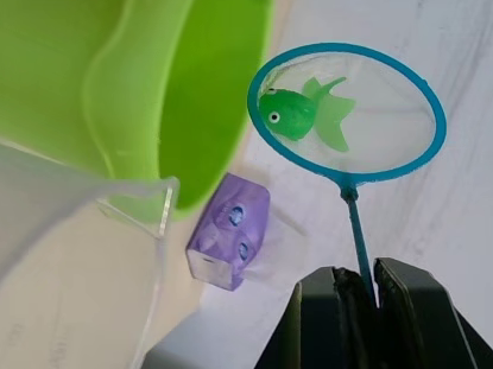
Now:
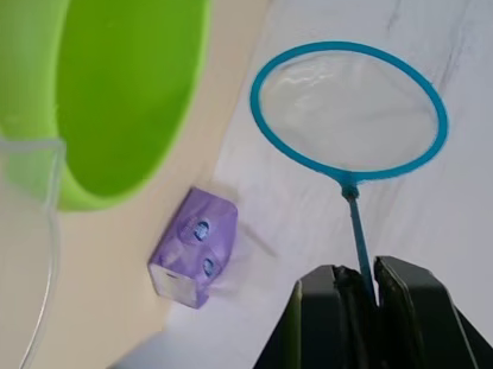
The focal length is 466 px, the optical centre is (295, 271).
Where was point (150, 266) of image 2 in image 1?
[187, 251]
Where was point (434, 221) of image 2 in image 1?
[466, 200]
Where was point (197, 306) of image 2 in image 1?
[232, 289]
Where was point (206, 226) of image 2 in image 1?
[240, 211]
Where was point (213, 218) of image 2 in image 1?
[246, 203]
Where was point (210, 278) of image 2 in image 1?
[245, 261]
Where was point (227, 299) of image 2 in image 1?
[261, 281]
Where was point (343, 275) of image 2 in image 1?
on the gripper
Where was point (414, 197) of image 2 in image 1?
[445, 176]
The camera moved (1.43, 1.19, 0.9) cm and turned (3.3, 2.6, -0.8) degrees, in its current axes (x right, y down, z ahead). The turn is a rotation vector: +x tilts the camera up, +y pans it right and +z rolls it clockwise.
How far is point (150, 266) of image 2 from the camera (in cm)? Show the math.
In image 1: (187, 251)
Lens distortion: small
Without the rotation = (187, 251) rotated by (-3.3, -2.6, 0.8) degrees = (165, 276)
Parallax in x = 165 - 150 = 15 px
Pixels from centre = 165 - 295 = -130 px
Depth = (focal length · move right - pixels from centre · move ahead) / parallax = (466 · 1.43 - (-130) · 0.9) / 15 = (666.38 - (-117)) / 15 = 783.38 / 15 = 52.2 cm
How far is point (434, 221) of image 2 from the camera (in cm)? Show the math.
In image 1: (466, 200)
Lens distortion: small
Without the rotation = (466, 200) rotated by (-3.3, -2.6, 0.8) degrees = (442, 230)
Parallax in y = 230 - 221 = 9 px, too small to triangulate
Estimated depth ≈ 59.5 cm
